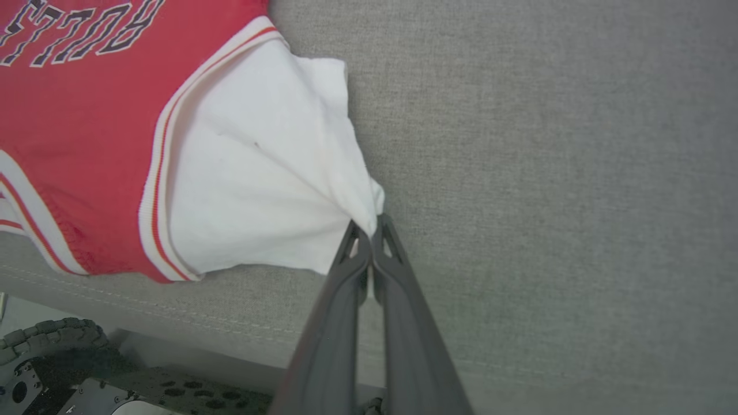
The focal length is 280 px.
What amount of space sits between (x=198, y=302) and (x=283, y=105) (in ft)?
0.404

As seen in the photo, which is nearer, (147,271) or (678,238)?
(678,238)

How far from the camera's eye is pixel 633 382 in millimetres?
127

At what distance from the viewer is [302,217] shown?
134mm

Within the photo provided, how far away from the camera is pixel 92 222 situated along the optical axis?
15.2 centimetres

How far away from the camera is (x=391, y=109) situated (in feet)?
0.507

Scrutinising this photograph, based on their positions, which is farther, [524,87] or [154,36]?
[154,36]

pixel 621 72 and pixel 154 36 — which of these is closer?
pixel 621 72

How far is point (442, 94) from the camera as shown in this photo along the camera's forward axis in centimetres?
15.2

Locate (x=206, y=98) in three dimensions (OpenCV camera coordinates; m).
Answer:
(-0.084, -0.055, 0.145)

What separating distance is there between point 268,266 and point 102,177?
0.105 m

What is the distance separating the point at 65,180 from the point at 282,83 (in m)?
0.143

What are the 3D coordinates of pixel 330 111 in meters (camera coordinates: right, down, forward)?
(-0.018, -0.045, 0.134)

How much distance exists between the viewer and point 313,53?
16.2 cm

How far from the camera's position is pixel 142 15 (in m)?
0.181

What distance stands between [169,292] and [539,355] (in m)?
0.206

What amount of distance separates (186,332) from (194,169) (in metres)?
0.097

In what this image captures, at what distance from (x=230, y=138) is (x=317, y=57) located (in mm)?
68

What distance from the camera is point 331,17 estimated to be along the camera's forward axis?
16.6 cm

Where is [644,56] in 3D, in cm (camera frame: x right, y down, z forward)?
(14.5, -7.7, 13.8)

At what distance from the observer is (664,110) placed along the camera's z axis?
133 millimetres
